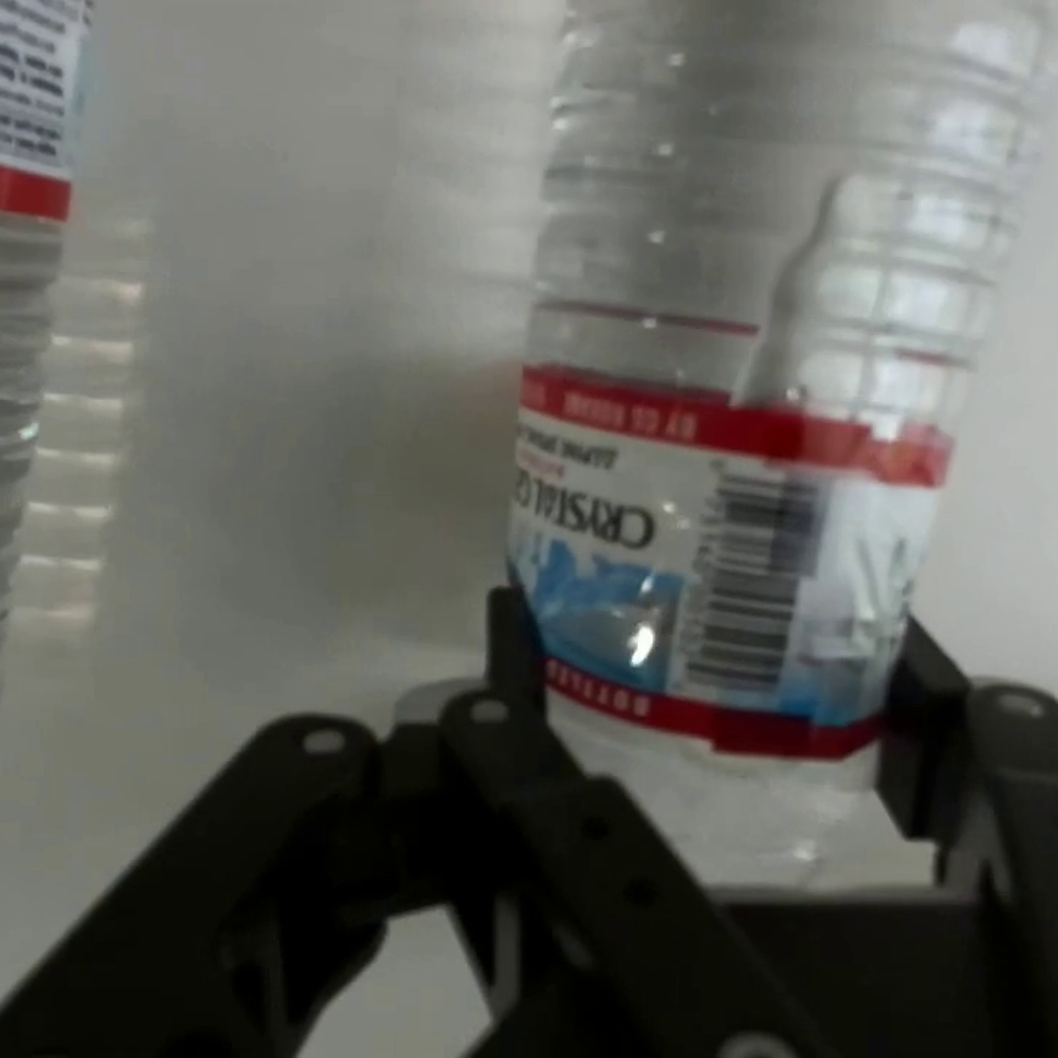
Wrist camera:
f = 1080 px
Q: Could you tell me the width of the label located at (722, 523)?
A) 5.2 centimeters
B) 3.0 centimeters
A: A)
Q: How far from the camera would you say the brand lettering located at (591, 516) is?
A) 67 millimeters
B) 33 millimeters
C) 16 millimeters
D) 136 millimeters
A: D)
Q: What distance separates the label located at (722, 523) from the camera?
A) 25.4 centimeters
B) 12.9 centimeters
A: B)
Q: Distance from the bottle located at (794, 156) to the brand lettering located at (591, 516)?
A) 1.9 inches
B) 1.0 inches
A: A)
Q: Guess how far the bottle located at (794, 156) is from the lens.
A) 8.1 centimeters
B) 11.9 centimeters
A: B)
